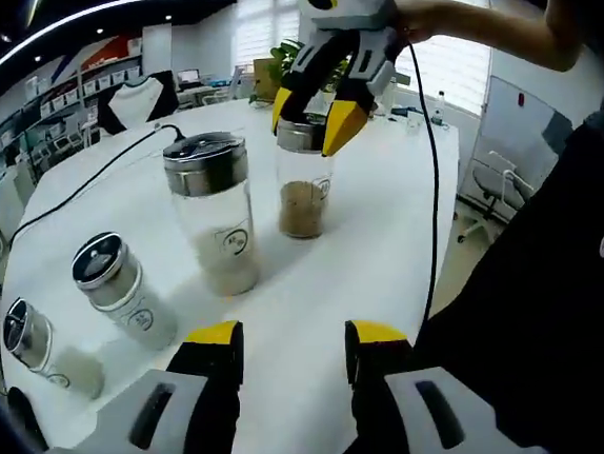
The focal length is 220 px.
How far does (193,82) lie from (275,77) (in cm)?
260.0

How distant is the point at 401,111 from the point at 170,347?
1.403m

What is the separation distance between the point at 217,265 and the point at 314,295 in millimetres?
84

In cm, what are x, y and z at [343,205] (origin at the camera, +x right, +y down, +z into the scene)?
(5.5, -2.8, 29.1)

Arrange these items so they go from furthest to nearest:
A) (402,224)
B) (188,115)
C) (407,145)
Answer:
(188,115) > (407,145) > (402,224)

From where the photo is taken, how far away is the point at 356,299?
18.0 centimetres

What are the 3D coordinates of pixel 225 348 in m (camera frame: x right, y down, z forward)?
(-0.030, 0.048, 0.075)

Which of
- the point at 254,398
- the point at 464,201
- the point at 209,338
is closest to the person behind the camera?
the point at 209,338

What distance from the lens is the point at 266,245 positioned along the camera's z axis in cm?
22.4

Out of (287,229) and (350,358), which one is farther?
(287,229)

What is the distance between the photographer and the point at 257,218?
0.846ft

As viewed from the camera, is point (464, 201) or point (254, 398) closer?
point (254, 398)

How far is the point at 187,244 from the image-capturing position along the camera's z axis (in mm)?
215

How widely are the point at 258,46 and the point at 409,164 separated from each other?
367.7cm

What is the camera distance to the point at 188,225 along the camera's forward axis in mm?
131

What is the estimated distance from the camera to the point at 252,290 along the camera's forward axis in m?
0.181

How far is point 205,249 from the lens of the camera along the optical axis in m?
0.142

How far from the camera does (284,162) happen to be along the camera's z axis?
19.1cm

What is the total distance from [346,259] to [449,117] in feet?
7.085

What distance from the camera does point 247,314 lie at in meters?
0.163

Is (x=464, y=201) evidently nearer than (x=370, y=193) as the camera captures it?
No

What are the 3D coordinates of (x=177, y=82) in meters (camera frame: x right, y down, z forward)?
(-1.748, -2.039, 2.267)

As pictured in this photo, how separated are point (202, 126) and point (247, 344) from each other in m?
0.678
